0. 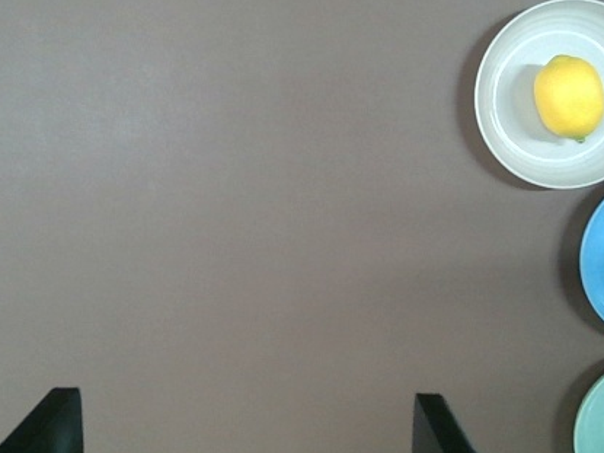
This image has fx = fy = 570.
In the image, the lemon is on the right.
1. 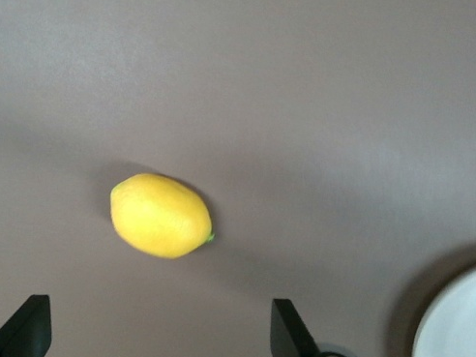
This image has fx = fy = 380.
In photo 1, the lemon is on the left.
